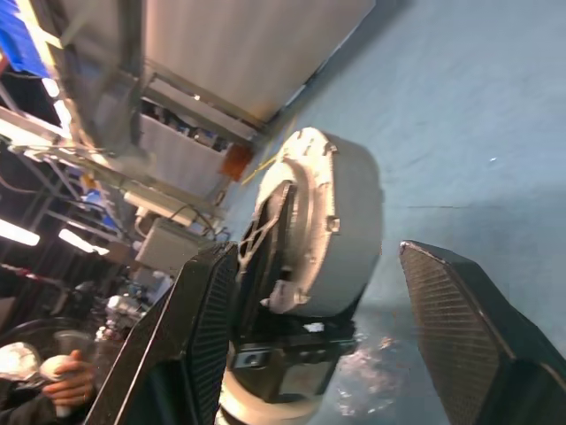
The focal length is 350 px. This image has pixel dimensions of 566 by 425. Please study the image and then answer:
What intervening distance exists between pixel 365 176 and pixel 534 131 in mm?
149

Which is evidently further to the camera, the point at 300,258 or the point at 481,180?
the point at 481,180

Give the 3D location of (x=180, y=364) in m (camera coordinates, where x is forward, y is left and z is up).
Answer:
(0.060, 0.017, -0.027)

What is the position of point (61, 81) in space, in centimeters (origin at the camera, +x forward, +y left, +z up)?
(63.6, 40.0, 24.1)

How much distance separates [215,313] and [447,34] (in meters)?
0.389

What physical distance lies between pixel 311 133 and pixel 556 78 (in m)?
0.177

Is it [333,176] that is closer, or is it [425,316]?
[425,316]

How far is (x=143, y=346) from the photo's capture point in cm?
6.2

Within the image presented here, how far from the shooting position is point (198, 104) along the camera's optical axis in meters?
0.985

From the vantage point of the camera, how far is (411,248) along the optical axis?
0.097 meters

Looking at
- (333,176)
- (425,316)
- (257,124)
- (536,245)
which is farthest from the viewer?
(257,124)

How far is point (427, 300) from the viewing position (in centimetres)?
8.7

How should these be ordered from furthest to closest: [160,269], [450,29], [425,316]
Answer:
[160,269] → [450,29] → [425,316]

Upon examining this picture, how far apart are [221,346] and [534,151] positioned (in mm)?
214

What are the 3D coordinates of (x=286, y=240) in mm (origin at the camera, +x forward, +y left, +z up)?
(132, -3, -11)

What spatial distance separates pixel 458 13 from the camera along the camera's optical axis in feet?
1.139

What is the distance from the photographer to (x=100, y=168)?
0.886 metres

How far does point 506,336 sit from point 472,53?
1.024 ft

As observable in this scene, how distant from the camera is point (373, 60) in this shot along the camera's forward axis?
20.17 inches

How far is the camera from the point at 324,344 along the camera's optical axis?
150mm

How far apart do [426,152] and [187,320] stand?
0.282 metres

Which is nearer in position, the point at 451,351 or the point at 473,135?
the point at 451,351

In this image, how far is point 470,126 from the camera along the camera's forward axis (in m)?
0.262
